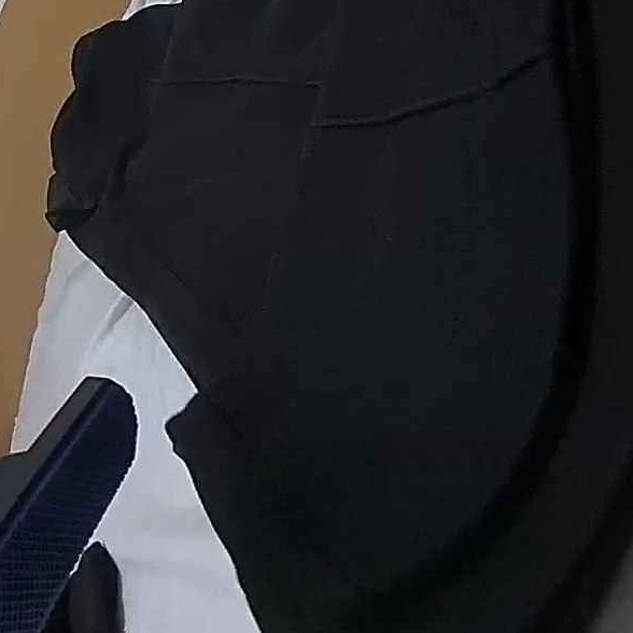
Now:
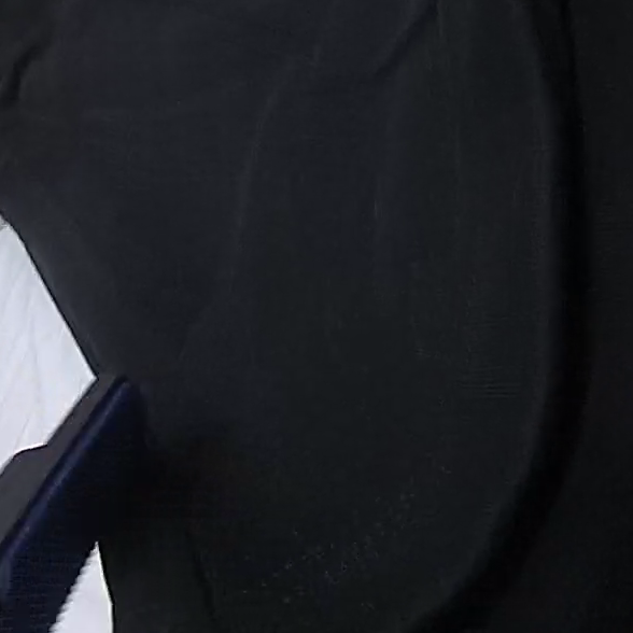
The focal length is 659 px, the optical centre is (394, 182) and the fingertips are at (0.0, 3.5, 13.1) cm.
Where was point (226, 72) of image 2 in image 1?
[272, 126]
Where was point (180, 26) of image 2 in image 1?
[235, 98]
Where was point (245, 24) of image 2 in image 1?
[279, 83]
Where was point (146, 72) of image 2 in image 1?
[216, 142]
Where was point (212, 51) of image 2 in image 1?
[260, 112]
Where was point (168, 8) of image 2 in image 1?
[224, 85]
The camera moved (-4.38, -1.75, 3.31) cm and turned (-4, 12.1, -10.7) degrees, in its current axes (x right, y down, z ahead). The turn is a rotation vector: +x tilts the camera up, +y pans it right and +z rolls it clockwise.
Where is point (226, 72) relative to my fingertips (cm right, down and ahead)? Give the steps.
Match in image 1: (272, 126)
Lens distortion: small
With the camera's turn undone = (272, 126) rotated by (4, -12.1, 10.7) degrees = (137, 37)
Disparity in x = 137 - 226 = -89 px
Pixels from centre = 137 - 394 = -257 px
Depth = (focal length × move right - pixels from centre × move ahead) / disparity = (659 × (-4.38) - (-257) × 3.31) / (-89) = (-2886.42 - (-850.67)) / (-89) = -2035.75 / (-89) = 22.9 cm
Right of the camera ≈ -6.0 cm
Down from the camera ≈ -3.9 cm
From the fingertips = (right, down, depth) - fingertips = (-6.0, -3.9, 22.9) - (0.0, 3.5, 13.1) = (-6.0, -7.4, 9.8) cm
Is that point where the fingertips would close? no
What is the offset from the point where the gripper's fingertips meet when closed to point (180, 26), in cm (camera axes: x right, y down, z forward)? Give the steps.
Match in image 1: (235, 98)
Lens distortion: too large to triangulate
Estimated depth ≈ 25.5 cm
Right of the camera ≈ -8.8 cm
Down from the camera ≈ -6.4 cm
From the fingertips = (right, down, depth) - fingertips = (-8.8, -6.4, 25.5) - (0.0, 3.5, 13.1) = (-8.8, -9.9, 12.4) cm
Is that point where the fingertips would close? no
